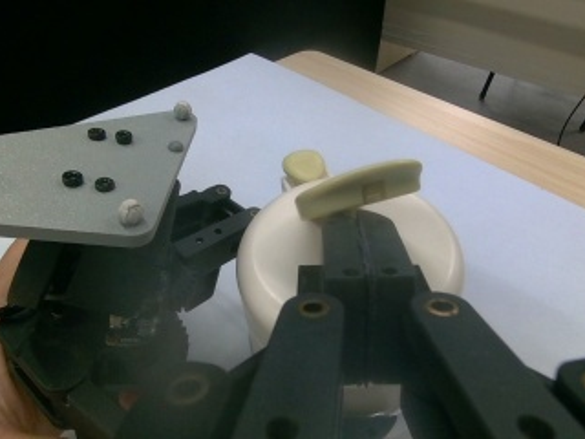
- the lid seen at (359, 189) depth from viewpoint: 10.4 cm.
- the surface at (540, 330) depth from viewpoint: 22.2 cm.
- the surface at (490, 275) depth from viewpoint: 25.2 cm.
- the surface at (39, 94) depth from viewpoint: 63.5 cm.
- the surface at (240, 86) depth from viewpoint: 46.2 cm.
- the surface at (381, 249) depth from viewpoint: 8.8 cm.
